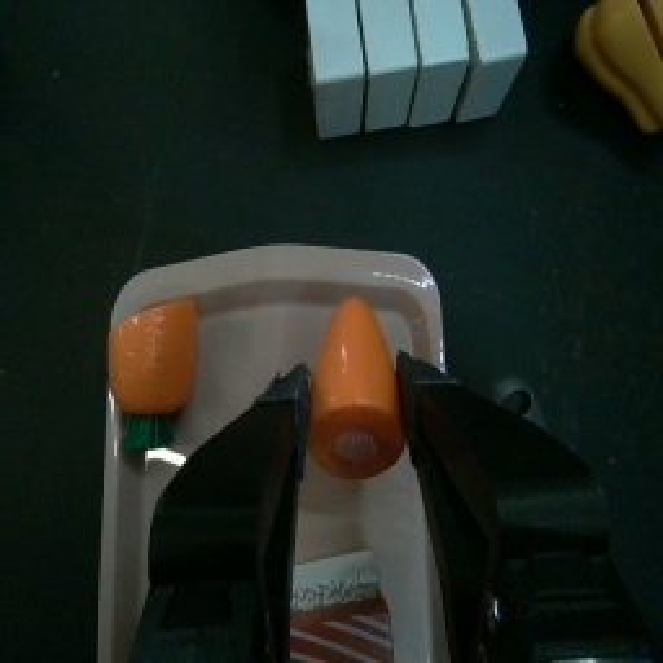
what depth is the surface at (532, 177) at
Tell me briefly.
Looks like 22.0 centimeters.

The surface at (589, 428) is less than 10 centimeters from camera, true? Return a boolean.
false

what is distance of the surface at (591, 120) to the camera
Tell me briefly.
That's 22.7 centimeters.

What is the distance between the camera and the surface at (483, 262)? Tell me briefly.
The depth is 21.2 centimeters.

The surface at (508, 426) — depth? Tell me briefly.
It's 9.2 centimeters away.

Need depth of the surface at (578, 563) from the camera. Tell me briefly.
Maybe 7.1 centimeters.

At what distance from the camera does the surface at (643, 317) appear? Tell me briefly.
Somewhere near 21.0 centimeters.

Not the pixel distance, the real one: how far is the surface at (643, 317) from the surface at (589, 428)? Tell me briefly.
They're about 5.5 centimeters apart.

